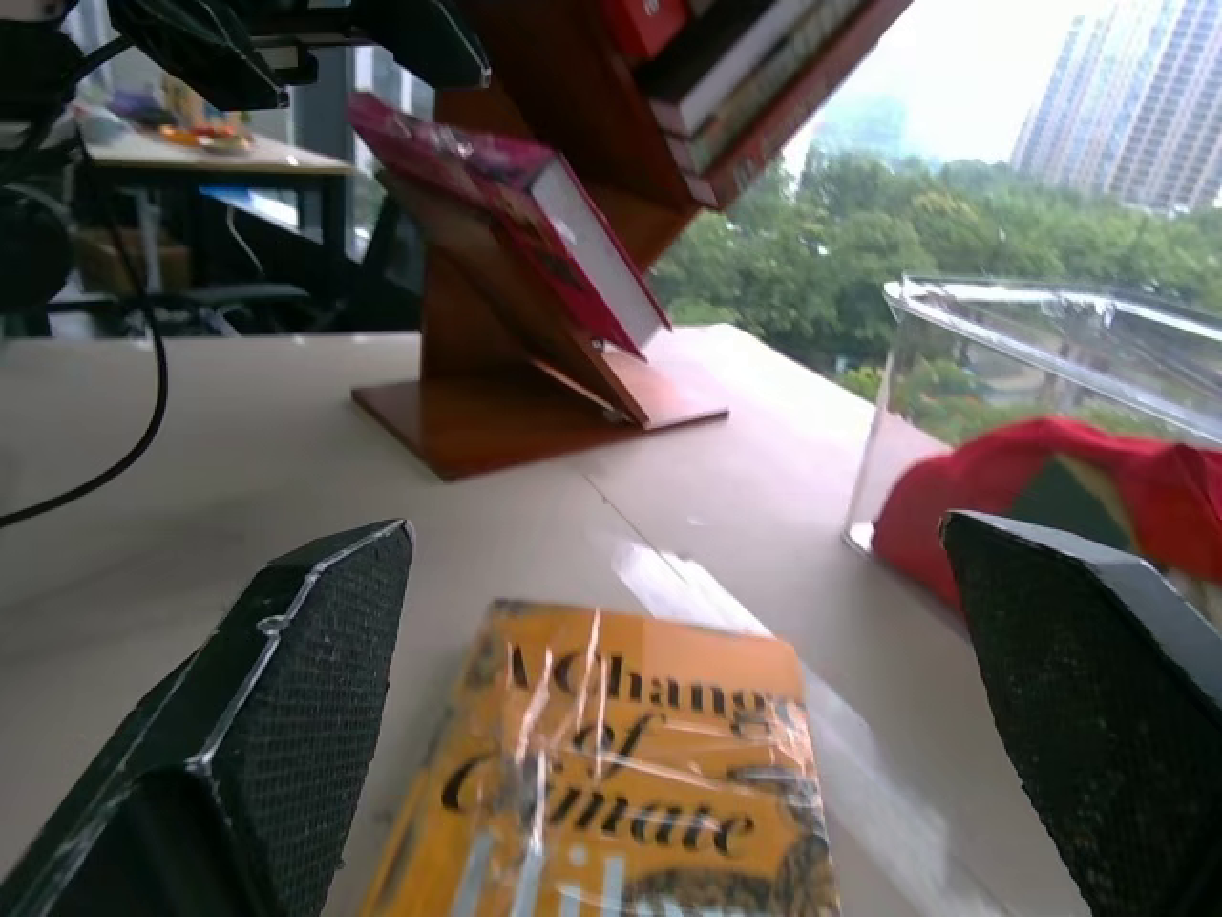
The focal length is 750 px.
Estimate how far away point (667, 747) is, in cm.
28.4
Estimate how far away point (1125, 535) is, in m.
0.322
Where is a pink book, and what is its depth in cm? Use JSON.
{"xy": [516, 180], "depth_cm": 37.7}
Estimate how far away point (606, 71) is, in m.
0.467
